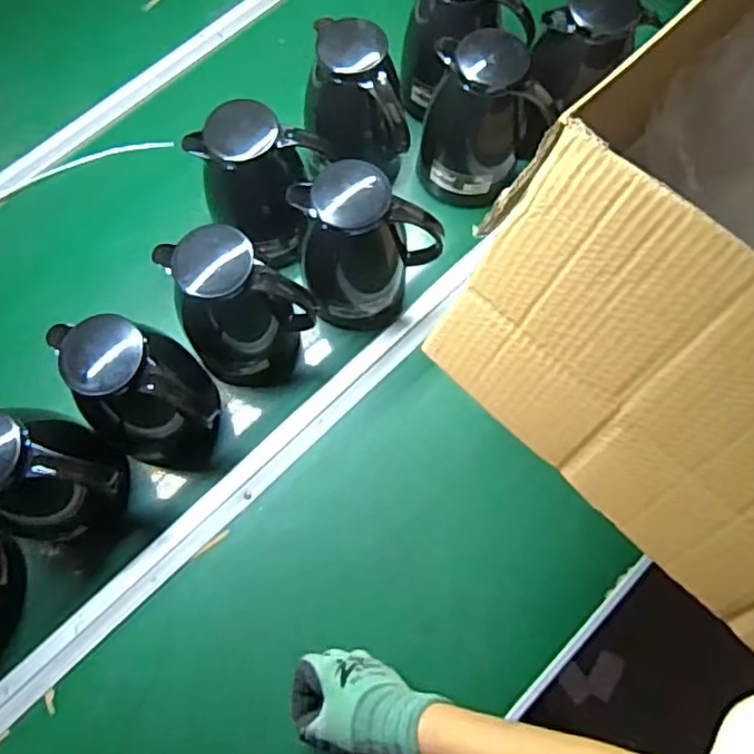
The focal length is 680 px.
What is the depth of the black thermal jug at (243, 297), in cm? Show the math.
Endpoints: (207, 224), (281, 386)
Real size ≈ 19.3 cm
Size in pixels = √((281 - 207)² + (386 - 224)²) = 178 px
Depth = focal length · real size / size in pixels = 680 · 19.3 / 178 = 73.7 cm
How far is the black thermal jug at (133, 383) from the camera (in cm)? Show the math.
Endpoints: (49, 329), (212, 456)
Real size ≈ 21.7 cm
Size in pixels = √((212 - 49)² + (456 - 329)²) = 207 px
Depth = focal length · real size / size in pixels = 680 · 21.7 / 207 = 71.3 cm
